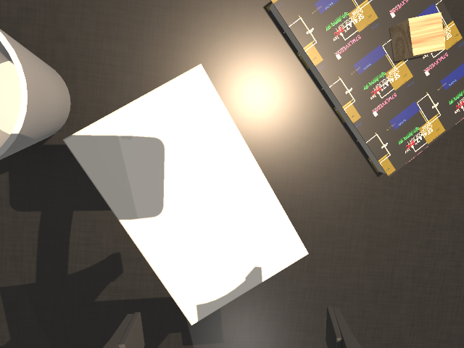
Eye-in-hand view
the cube at (417, 37) horizontal offset from tool tip:
right: 13.0 cm
fingertip-to-cup at (1, 94) distance:
25.0 cm
closer object to fingertips the book at (378, 84) vs the box at (189, 193):
the box
